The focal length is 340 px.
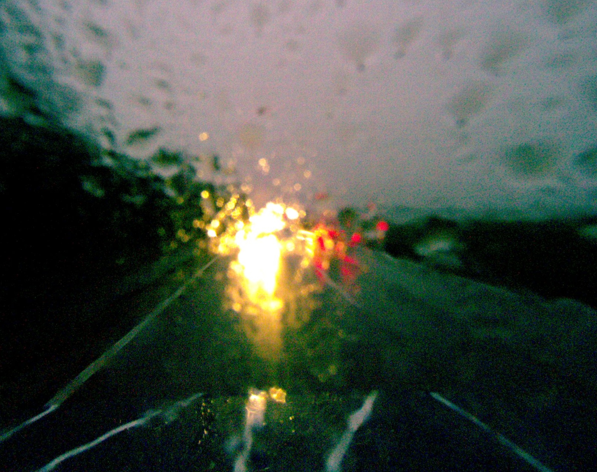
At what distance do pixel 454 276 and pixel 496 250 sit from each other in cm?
1835

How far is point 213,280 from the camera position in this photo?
901cm

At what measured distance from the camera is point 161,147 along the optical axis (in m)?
29.1

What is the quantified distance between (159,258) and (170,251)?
2760 millimetres

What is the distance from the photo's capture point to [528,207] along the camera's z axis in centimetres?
211

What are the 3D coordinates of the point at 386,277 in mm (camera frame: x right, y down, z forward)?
(2403, 1157, 10117)

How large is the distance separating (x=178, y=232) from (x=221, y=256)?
1713 cm

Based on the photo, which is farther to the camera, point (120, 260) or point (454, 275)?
point (120, 260)

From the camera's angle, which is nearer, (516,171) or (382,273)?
(516,171)

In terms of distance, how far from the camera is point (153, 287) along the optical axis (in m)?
8.98

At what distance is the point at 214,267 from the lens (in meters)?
11.5

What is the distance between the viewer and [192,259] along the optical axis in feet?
46.4

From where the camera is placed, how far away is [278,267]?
37.0 ft

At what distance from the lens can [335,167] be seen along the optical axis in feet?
8.24

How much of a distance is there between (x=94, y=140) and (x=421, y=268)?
13.4 meters

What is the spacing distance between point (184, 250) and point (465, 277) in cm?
1443

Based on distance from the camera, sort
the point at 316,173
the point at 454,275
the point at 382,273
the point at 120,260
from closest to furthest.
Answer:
1. the point at 316,173
2. the point at 382,273
3. the point at 454,275
4. the point at 120,260

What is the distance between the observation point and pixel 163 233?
2619 centimetres

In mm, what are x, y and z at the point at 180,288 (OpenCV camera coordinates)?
(-2914, 1282, 8117)

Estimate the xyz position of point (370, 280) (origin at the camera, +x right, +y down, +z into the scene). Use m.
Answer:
(1.83, 1.16, 9.42)

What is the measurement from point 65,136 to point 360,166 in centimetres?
1146

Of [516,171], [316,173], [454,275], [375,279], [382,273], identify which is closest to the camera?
[516,171]

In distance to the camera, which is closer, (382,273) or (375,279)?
(375,279)
